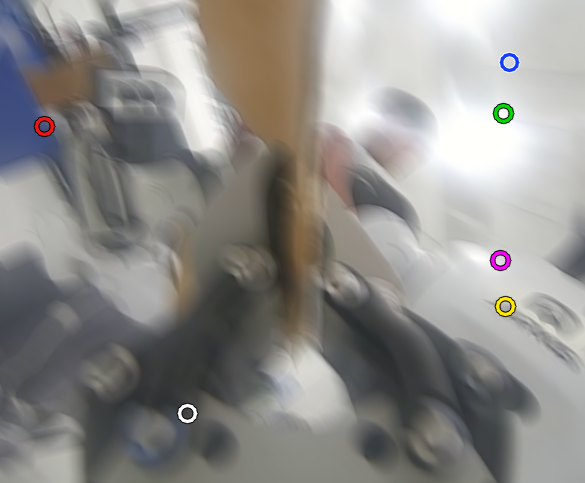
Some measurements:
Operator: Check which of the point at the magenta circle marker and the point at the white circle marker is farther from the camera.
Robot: the point at the magenta circle marker
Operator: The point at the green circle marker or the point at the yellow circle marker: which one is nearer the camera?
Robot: the point at the yellow circle marker
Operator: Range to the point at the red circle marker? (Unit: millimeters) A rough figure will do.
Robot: 575 millimeters
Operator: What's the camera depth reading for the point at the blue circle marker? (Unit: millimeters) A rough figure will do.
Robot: 4009 millimeters
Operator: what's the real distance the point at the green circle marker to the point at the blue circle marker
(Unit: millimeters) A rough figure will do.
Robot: 606 millimeters
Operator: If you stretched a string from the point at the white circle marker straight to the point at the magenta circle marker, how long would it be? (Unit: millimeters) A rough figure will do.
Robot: 430 millimeters
